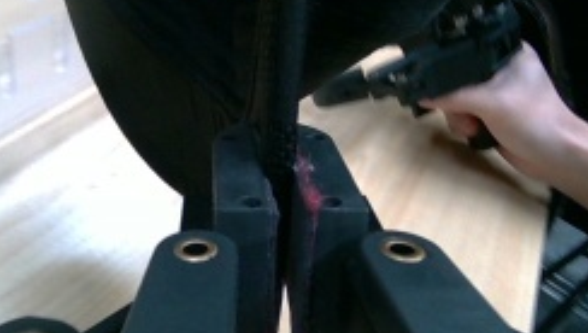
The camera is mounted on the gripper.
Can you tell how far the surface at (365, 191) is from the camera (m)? approximately 0.359m
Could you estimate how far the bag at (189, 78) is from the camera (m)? approximately 0.129m
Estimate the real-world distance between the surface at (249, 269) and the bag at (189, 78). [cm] approximately 6.4cm
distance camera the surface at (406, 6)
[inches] approximately 3.5in
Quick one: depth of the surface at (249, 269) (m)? approximately 0.082m
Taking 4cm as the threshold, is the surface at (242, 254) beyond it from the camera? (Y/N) Y
